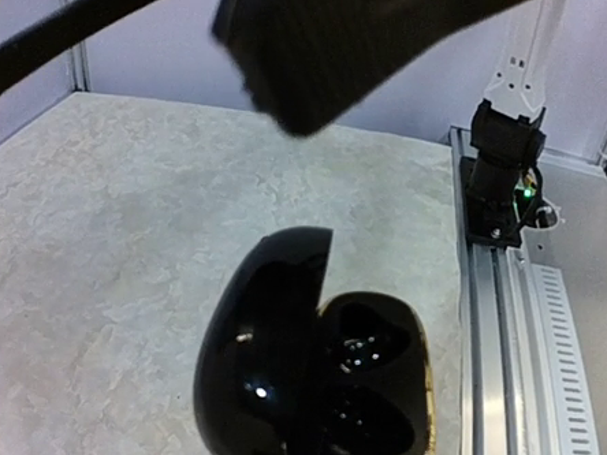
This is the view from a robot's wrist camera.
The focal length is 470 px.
As far as I can tell, the point at column 375, row 145 is 27 in from the camera.
The point at column 341, row 234 is at a depth of 20 in.
The point at column 330, row 413 appears at a camera distance of 3 in.
The depth of the point at column 201, row 314 is 16 in.
